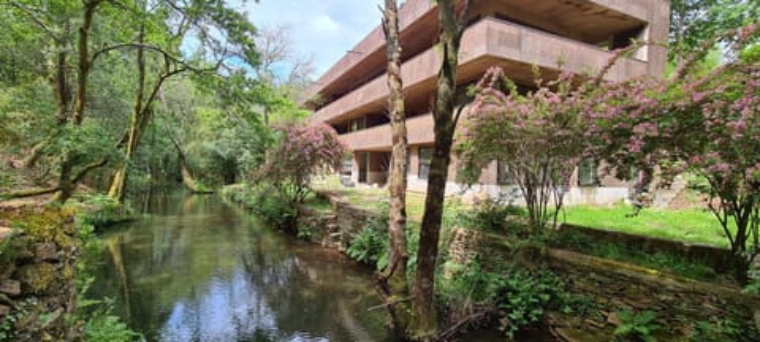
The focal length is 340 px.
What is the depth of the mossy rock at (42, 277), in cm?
274.0
